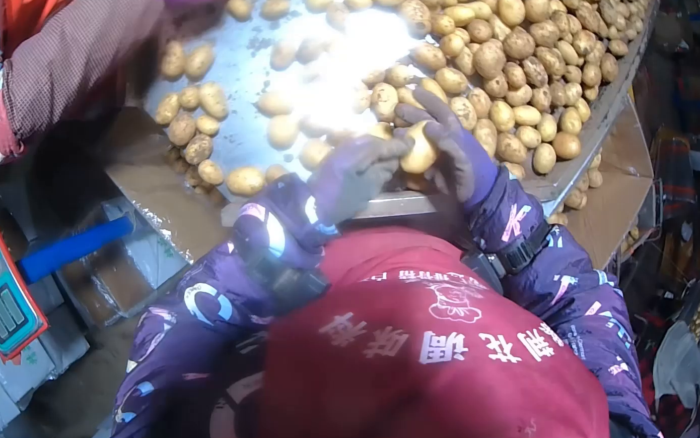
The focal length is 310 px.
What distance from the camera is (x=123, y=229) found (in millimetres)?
720

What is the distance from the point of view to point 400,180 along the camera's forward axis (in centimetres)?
42.9

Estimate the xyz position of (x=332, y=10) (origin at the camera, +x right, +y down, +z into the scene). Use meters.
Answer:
(-0.015, -0.312, 0.391)

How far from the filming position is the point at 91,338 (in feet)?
3.04

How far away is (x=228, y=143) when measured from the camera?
442 millimetres

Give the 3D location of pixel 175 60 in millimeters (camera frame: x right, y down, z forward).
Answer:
(-256, -238, 365)

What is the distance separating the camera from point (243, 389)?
0.15 meters

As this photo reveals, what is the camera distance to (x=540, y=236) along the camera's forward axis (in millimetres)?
305

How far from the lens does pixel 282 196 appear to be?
0.33 m

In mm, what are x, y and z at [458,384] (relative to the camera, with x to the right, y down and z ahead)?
(56, 81, 131)

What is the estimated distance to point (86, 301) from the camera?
90.9 cm

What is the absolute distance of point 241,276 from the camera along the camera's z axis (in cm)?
29.2
